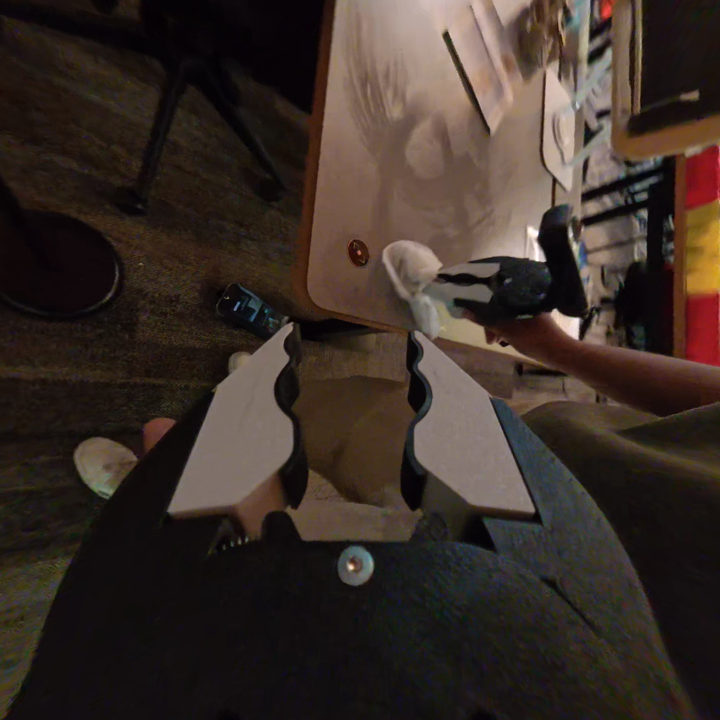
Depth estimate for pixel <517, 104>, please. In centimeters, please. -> 59.4 cm.
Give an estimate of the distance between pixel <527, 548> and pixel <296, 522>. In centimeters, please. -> 22.3 cm.
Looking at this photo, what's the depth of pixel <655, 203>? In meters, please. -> 1.528 m.
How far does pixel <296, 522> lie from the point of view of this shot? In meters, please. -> 0.241 m.
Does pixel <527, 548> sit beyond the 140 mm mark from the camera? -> No.
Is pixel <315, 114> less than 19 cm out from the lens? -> No.
